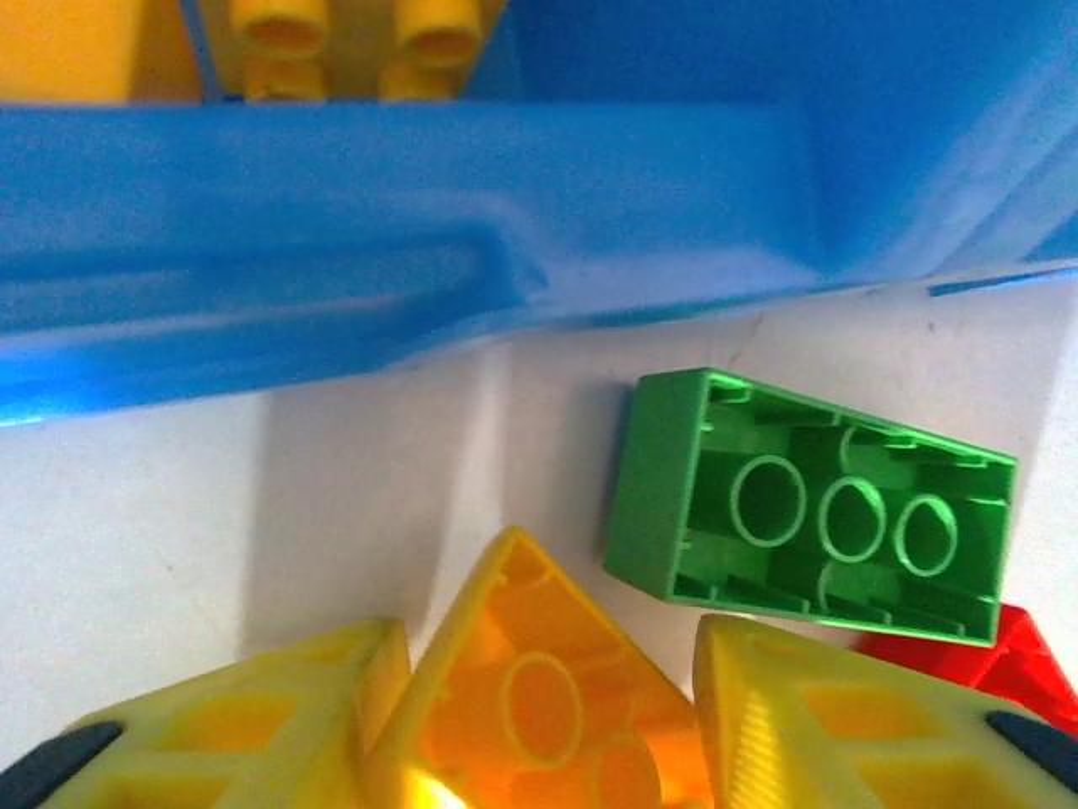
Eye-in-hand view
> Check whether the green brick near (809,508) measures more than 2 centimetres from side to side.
Yes.
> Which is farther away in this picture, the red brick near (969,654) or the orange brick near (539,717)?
The red brick.
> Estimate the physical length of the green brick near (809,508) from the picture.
Around 6.7 centimetres.
